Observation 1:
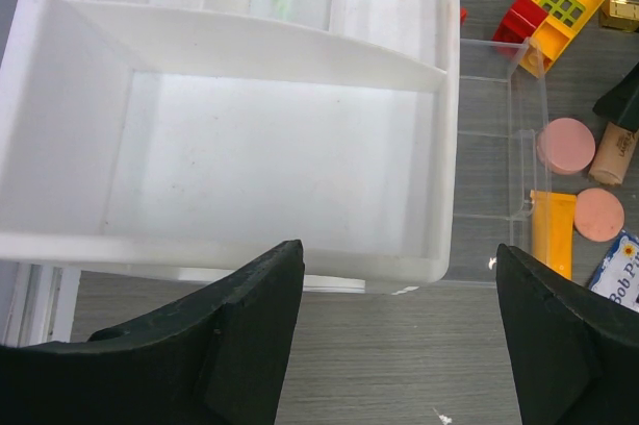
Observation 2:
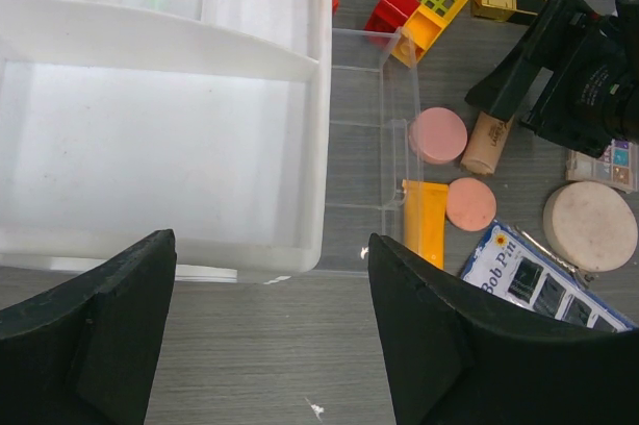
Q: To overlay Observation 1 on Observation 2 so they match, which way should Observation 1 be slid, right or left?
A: Left.
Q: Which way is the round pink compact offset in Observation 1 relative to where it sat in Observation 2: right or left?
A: Right.
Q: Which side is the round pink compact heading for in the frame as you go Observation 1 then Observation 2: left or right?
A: Left.
